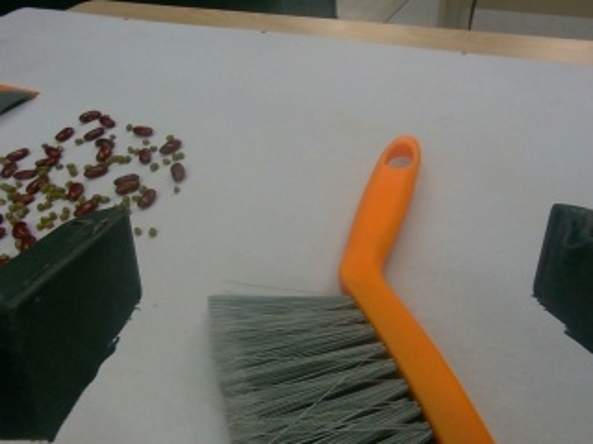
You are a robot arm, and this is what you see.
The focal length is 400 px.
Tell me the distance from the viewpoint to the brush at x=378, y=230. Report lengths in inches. 8 in or so.
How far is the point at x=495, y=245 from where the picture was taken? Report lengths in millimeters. The camera is 196 mm from the point at x=495, y=245.
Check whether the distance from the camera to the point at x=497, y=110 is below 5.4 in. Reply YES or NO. NO
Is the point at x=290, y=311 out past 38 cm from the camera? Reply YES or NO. NO
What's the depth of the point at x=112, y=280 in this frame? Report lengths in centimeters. Depth: 8 cm.
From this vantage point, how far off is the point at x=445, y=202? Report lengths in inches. Estimated at 9 in.
